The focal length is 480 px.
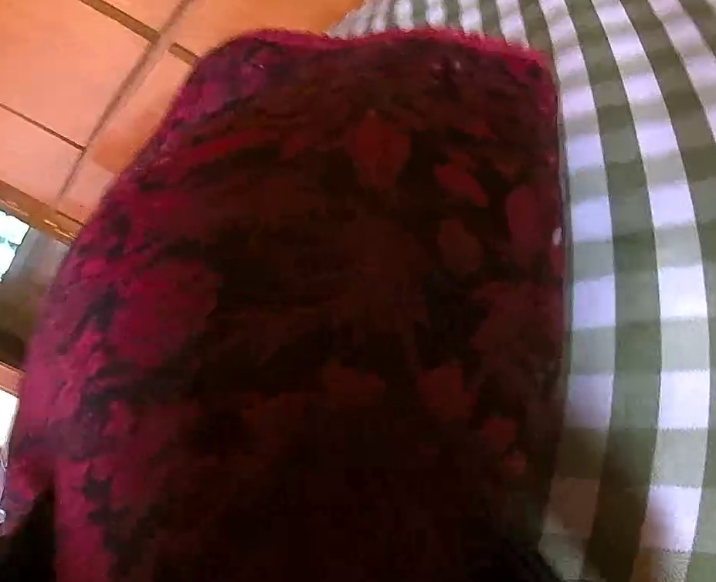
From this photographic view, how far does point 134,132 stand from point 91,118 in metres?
0.087

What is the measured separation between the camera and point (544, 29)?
0.244 m

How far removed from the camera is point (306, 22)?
0.483 m

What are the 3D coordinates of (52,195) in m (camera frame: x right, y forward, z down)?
(-0.716, 0.966, -0.261)

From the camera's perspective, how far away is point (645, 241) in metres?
0.147

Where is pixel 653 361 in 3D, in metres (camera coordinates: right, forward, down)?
(0.095, 0.128, 0.017)

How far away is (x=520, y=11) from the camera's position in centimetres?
27.1

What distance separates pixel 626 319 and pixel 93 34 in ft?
2.282

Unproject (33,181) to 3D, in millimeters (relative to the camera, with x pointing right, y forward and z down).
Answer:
(-736, 910, -293)

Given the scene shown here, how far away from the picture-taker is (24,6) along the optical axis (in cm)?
46.6

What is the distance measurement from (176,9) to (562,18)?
452mm

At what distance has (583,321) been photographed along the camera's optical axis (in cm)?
15.3

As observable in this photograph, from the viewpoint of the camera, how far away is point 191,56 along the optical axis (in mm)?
557

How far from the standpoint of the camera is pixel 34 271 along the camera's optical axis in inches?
96.71

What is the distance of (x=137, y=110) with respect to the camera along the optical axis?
67.0cm
